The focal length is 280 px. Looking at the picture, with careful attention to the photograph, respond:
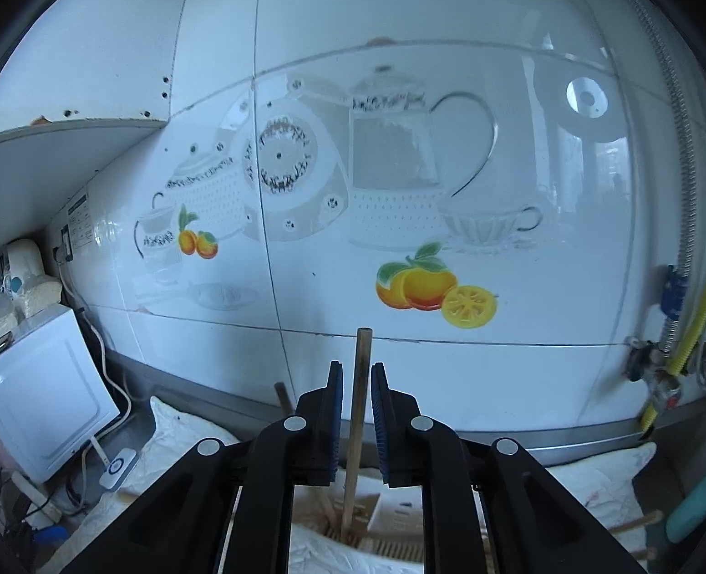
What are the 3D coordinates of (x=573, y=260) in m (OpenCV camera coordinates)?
(0.176, -0.024, 0.173)

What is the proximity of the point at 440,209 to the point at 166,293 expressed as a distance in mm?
338

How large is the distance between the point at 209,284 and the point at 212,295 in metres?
0.014

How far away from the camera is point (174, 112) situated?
0.225m

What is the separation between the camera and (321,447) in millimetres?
69

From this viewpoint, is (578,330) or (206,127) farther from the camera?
(206,127)

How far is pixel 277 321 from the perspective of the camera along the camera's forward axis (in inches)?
10.68

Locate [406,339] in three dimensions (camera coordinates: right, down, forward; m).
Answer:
(0.047, 0.045, 0.239)

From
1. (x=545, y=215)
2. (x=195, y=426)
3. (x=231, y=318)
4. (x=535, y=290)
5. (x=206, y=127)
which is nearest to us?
(x=545, y=215)

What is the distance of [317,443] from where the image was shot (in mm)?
71

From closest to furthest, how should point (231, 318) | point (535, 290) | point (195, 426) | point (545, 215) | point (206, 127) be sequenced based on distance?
point (545, 215), point (535, 290), point (206, 127), point (231, 318), point (195, 426)

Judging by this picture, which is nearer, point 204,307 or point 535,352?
point 535,352

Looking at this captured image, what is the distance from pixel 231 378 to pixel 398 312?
0.238 metres

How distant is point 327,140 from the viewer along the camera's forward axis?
7.90 inches

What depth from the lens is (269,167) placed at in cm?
22.1

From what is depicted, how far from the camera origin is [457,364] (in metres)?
0.232

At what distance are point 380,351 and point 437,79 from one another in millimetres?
235

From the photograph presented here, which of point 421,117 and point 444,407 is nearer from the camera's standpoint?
point 421,117

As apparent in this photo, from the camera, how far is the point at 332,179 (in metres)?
0.211

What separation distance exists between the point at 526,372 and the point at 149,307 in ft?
1.588

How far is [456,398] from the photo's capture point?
244 mm

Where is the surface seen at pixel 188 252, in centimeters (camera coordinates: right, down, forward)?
(-18.6, -4.1, 27.7)

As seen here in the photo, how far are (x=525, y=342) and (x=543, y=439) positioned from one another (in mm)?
129
